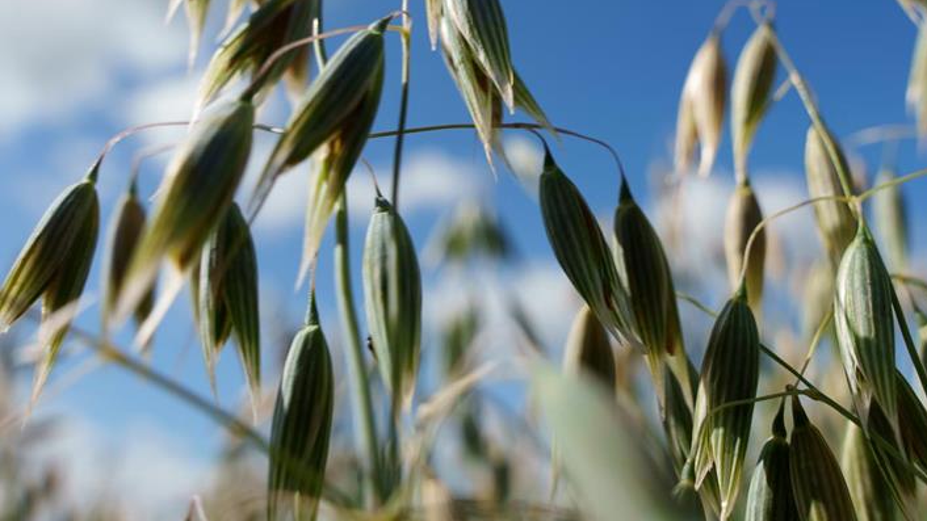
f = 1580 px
1. Please give distance of the sunlit oat husk near [301, 437] from the oat spikelet near [701, 106]. Answer in m.
0.086 metres
2. How wide is the oat spikelet near [701, 106], for grasping purposes in m?
0.006 metres
3. I want to know how far the sunlit oat husk near [301, 437] is from the camera. Answer in m.
0.152 metres
4. How much length does the oat spikelet near [701, 106] have in m?
0.021 metres
5. Depth to the oat spikelet near [701, 106], please. Answer in m.
0.218 metres
